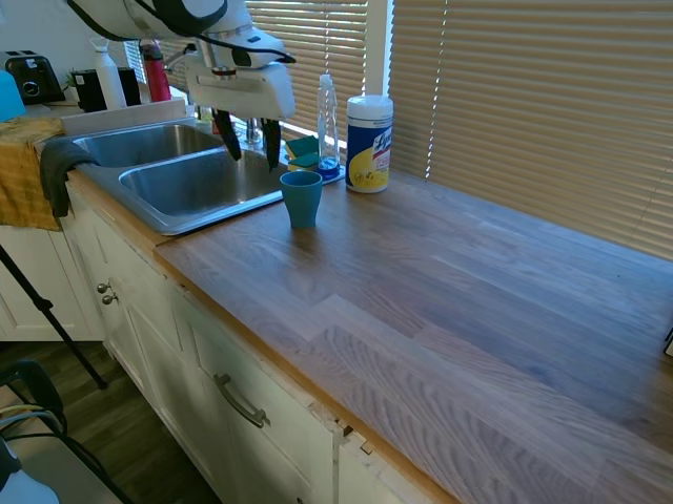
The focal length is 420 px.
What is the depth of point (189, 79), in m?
0.672
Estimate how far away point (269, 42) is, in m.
0.579
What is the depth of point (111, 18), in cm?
50.3
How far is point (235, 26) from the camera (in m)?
0.564
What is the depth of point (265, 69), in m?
0.574
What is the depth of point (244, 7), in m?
0.571
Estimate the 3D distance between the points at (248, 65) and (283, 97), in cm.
6.2
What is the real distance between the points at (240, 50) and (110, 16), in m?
0.154
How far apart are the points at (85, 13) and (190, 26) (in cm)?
13.9
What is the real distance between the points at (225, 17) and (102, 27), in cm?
15.3
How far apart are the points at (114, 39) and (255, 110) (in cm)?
20.1
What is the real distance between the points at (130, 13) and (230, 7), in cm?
12.8
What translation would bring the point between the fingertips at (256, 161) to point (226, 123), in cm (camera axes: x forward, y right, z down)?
-2.8, -4.4, -5.8
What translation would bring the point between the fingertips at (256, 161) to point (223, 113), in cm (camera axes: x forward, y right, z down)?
-3.9, -4.7, -7.0
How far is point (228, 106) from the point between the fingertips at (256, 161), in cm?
10.5
